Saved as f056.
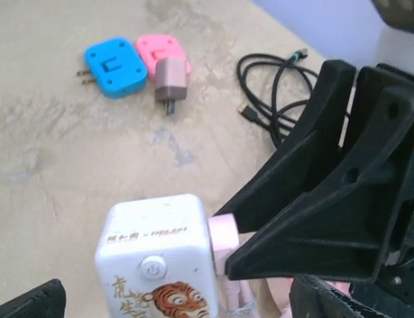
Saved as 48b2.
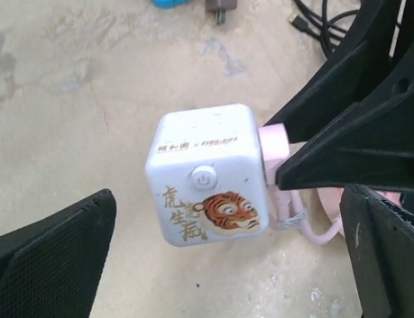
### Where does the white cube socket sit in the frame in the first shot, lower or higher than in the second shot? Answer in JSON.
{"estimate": "lower"}

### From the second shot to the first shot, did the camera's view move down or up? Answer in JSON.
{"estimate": "up"}

